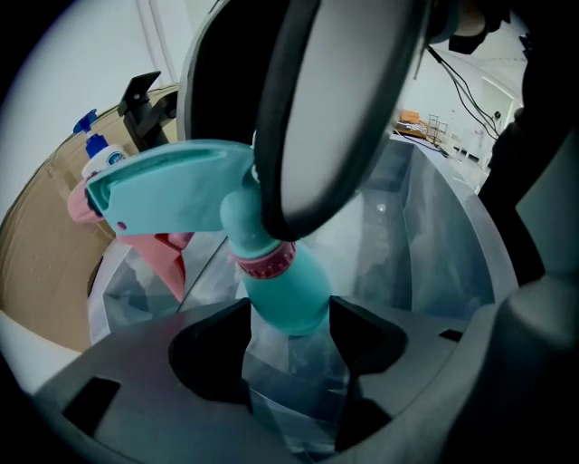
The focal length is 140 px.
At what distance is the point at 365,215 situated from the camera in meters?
0.255

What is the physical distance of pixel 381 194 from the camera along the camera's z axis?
28.3 cm

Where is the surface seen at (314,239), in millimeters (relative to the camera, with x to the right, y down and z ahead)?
(43, 15, 247)

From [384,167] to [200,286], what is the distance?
459mm

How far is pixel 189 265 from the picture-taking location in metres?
0.216

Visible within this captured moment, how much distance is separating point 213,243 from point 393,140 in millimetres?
426

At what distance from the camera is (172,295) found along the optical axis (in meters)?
0.184

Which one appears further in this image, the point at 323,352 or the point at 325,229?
the point at 325,229

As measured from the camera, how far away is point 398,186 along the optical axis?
261mm

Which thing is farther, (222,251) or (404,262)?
(222,251)

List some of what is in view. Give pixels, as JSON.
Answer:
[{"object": "pink spray bottle", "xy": [168, 257]}, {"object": "pink collar", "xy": [267, 261]}]

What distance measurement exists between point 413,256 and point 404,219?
3.33 inches

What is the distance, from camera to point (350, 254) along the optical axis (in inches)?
8.42

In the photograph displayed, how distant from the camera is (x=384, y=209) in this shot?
0.252 m

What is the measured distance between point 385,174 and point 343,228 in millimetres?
172

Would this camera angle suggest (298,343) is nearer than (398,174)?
Yes

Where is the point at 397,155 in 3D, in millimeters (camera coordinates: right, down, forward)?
(222, -158, 221)

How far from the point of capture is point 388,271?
18.0 cm
